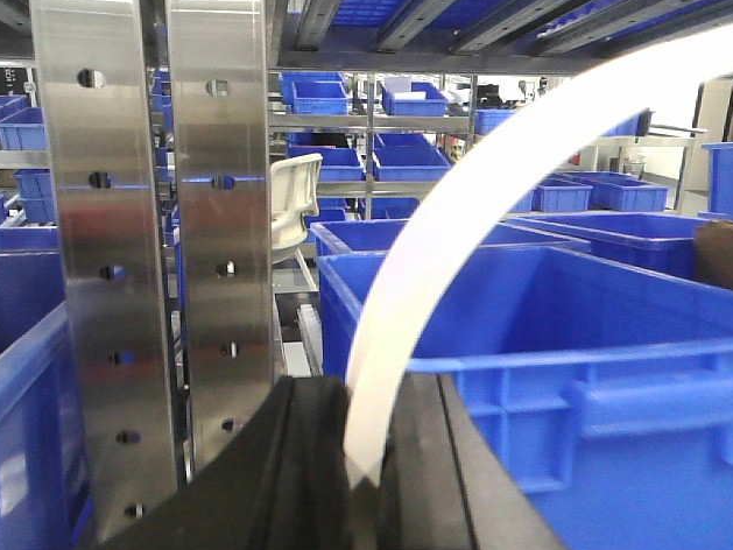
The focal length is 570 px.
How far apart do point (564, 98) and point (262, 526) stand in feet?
0.26

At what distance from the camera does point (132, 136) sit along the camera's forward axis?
26.1cm

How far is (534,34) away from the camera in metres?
1.06

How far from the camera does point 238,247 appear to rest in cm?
29.7

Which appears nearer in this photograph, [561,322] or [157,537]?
[157,537]

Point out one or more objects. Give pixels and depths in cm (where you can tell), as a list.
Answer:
- large blue bin (554, 345)
- long flat white strap (460, 217): 9.6 cm

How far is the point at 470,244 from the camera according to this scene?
0.307 feet

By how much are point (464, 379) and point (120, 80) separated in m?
0.24

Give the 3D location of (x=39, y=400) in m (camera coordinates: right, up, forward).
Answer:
(-0.165, -0.063, 0.290)

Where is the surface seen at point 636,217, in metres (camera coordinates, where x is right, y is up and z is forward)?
(0.580, 0.125, 1.248)

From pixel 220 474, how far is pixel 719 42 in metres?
0.11

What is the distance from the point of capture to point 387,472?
0.09m

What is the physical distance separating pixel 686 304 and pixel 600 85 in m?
0.49

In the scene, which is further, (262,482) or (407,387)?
(407,387)

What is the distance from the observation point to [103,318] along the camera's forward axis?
28.9 centimetres

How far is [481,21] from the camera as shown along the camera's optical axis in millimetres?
928

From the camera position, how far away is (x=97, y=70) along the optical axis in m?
0.25

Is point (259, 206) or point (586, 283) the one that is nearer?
point (259, 206)
